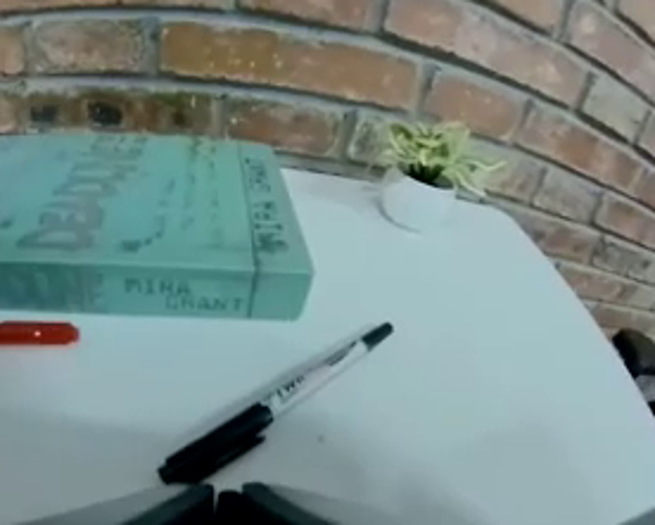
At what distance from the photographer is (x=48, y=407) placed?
0.109m

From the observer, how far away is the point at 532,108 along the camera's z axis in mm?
366

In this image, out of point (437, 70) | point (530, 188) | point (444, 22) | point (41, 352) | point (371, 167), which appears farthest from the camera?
point (530, 188)

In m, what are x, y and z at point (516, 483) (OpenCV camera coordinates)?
(0.097, 0.102, 0.154)

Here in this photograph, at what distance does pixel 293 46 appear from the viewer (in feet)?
0.958

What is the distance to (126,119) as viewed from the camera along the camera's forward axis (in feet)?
0.960

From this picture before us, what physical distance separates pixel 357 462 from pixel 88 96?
1.165ft

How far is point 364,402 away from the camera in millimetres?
165

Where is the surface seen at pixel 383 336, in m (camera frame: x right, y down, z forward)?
(0.031, 0.039, 0.197)

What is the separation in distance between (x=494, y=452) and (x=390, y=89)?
303 millimetres

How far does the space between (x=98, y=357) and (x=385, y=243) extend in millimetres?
218

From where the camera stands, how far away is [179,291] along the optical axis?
15.9 cm

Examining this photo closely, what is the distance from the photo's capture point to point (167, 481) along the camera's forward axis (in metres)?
0.103

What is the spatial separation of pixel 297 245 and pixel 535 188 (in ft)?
1.220

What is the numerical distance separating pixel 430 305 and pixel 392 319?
3.7 centimetres

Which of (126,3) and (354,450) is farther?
(126,3)

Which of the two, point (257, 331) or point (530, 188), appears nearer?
point (257, 331)

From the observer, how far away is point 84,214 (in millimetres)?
162

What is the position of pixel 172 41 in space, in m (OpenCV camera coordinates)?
(-0.120, -0.192, 0.264)

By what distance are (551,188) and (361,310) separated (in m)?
0.359

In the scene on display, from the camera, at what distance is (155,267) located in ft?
0.487

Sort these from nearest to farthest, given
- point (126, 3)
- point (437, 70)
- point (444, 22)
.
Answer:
point (126, 3) → point (444, 22) → point (437, 70)

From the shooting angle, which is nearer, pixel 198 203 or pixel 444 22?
pixel 198 203
